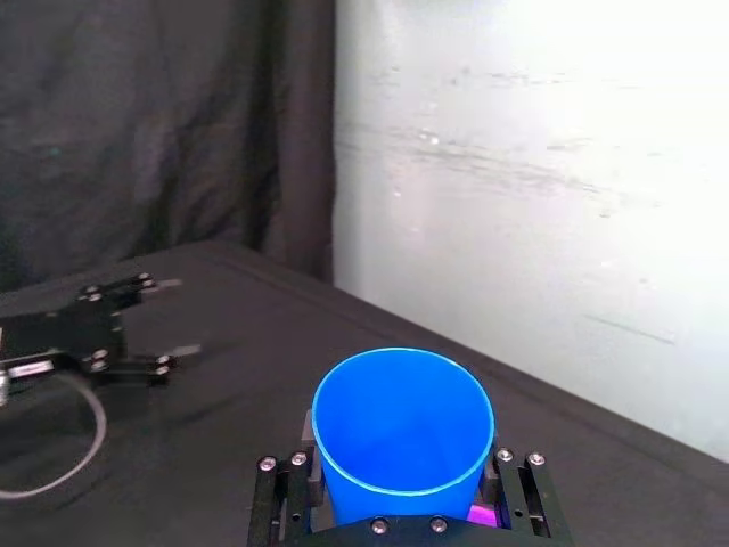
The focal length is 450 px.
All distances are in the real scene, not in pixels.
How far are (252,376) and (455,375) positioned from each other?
357 millimetres

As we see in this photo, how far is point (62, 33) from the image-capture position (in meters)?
0.609

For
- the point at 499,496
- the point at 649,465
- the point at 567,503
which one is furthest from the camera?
the point at 649,465

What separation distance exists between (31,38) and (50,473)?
0.568m

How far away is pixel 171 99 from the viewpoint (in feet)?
2.294

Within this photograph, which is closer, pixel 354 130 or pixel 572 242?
pixel 572 242

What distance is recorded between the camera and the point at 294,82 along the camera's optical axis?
0.785m

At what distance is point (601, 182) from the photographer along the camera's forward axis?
2.015 feet

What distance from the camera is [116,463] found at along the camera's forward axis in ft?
1.232

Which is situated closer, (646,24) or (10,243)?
(646,24)

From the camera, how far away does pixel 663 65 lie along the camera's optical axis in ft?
1.729

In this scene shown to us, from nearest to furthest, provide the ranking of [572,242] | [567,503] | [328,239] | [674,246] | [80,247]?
[567,503] → [674,246] → [572,242] → [80,247] → [328,239]

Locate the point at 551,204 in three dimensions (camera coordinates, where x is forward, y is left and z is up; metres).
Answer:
(0.673, -0.276, 0.115)

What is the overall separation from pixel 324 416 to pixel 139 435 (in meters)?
0.318

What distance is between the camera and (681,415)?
0.631 metres

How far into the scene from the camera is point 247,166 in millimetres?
825

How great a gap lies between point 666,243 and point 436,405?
1.805 feet

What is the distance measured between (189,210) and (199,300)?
0.236m

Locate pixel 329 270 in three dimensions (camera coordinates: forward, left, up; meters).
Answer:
(0.926, 0.080, 0.021)

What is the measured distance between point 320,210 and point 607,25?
1.763 feet

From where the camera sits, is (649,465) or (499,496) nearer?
(499,496)

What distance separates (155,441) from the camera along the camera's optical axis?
397 millimetres

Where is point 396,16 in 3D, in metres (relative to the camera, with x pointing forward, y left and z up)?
(0.768, -0.048, 0.456)
